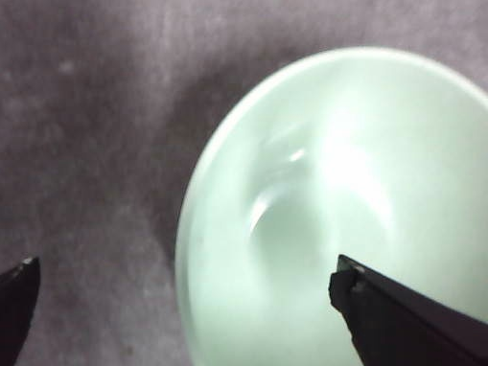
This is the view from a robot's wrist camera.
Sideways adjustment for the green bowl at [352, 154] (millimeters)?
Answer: Right by 71 mm
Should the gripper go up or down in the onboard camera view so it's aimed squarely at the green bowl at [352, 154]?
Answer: Up
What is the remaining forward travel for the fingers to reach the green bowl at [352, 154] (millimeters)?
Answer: 66 mm
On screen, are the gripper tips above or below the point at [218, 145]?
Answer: Below
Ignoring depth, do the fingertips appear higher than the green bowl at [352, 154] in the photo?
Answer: No
